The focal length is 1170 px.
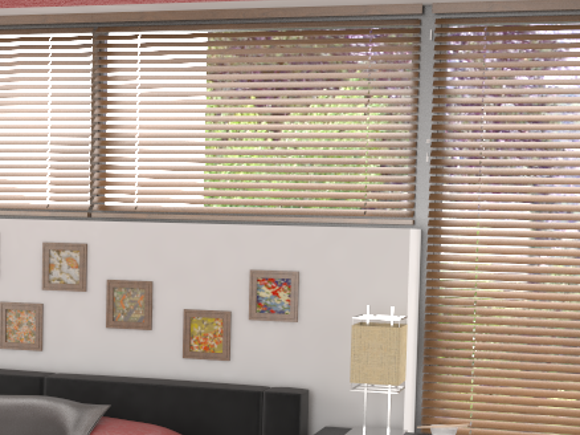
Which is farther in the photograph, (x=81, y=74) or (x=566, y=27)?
(x=81, y=74)

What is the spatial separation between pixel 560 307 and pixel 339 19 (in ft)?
4.85

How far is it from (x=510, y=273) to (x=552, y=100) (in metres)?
0.70

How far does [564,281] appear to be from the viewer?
15.2 ft

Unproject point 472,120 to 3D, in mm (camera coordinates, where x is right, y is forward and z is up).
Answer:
(723, 4742, 384)

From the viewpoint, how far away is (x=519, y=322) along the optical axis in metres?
4.69

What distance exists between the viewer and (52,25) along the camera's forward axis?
17.2 ft

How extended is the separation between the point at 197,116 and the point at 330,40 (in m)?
0.65

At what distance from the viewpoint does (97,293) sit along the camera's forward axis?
191 inches

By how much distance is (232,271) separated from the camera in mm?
4696

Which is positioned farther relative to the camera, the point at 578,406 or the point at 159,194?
the point at 159,194

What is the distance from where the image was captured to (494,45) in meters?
4.74

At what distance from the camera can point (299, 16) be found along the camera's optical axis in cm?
491

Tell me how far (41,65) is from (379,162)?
1.57 m

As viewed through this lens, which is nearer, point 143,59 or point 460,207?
point 460,207

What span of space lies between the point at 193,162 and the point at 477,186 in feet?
3.92

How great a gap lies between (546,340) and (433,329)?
1.46ft

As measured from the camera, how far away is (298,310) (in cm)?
463

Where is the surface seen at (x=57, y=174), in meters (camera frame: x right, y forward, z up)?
(-1.03, 5.20, 0.19)

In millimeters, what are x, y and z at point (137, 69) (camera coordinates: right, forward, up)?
(-662, 5113, 636)

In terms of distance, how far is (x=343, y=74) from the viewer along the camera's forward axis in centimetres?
489
